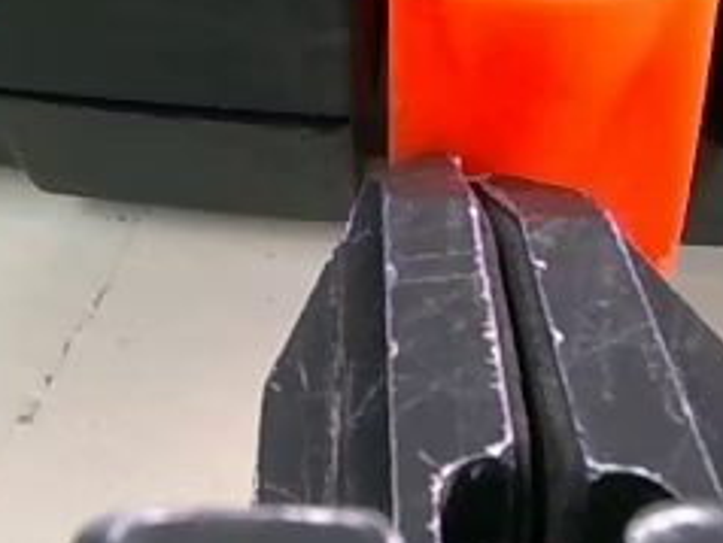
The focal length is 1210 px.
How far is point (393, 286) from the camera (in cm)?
7.5
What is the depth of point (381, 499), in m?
0.060
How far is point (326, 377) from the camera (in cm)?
7.1
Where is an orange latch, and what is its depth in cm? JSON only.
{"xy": [551, 80], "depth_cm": 9.6}
